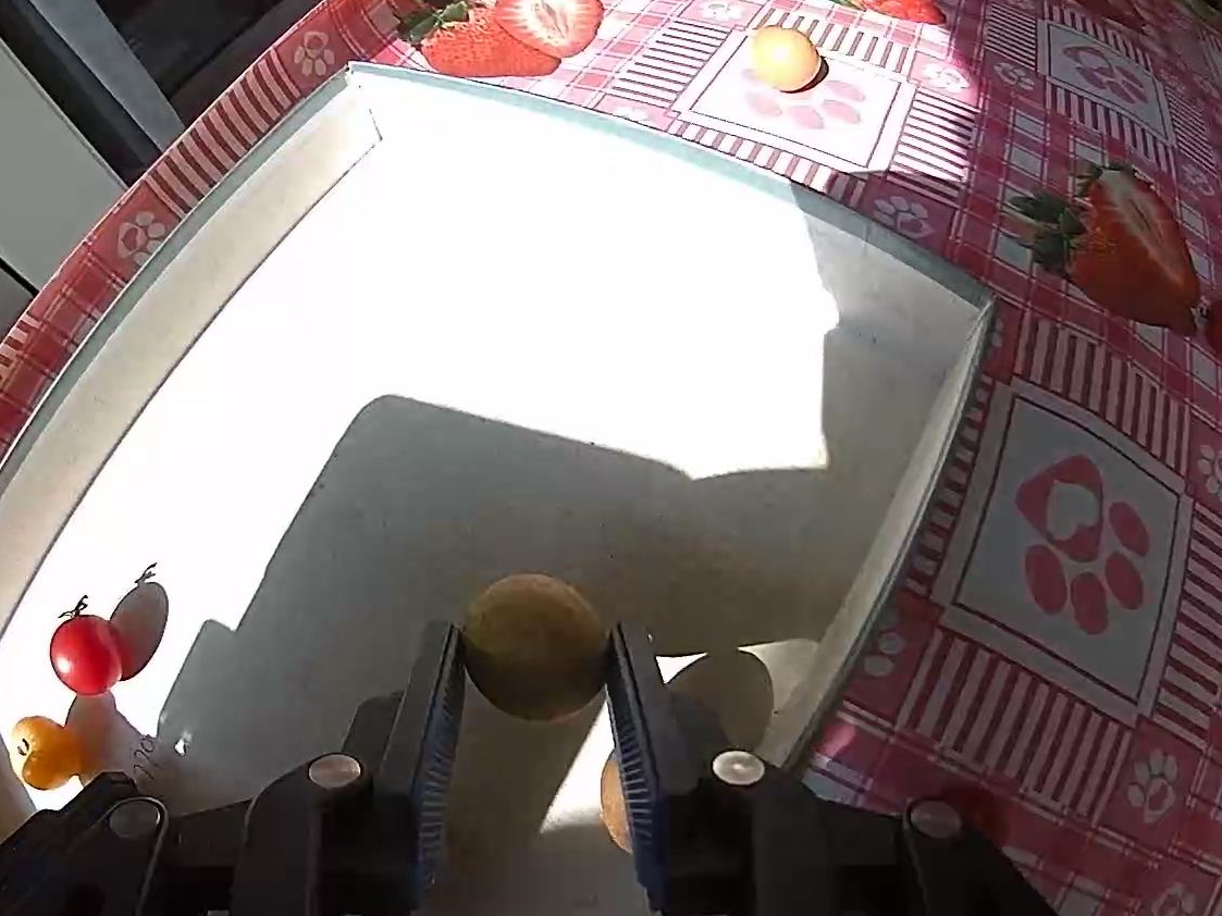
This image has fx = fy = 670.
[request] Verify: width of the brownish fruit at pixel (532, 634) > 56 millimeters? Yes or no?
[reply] no
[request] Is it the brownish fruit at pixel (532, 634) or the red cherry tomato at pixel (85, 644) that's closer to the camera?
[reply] brownish fruit
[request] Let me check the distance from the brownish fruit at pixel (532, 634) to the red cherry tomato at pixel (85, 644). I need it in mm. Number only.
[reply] 122
